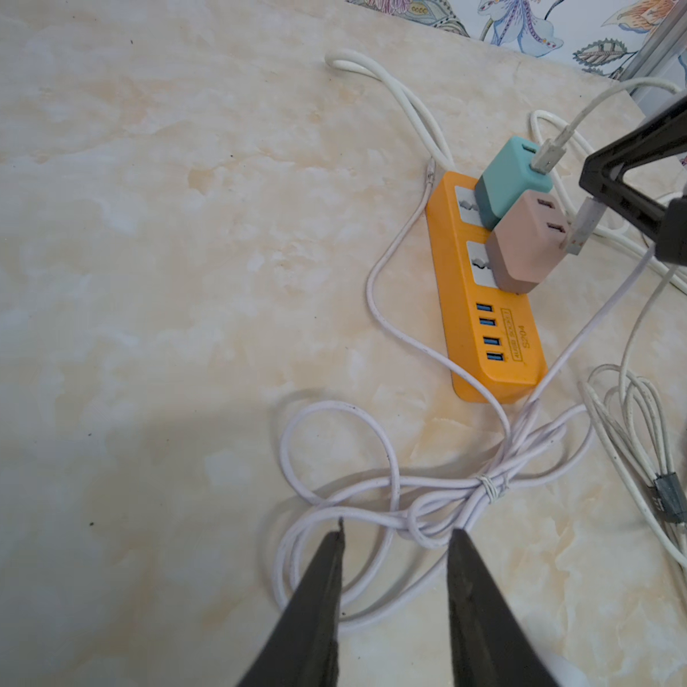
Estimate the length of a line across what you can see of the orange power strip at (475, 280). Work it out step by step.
Physical size ≈ 15.7 cm
Opposite edges: (446, 172), (508, 402)
Size in pixels = √((508 − 446)² + (402 − 172)²) = 238 px
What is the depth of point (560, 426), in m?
0.238
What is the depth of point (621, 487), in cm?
25.2
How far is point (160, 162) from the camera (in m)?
0.234
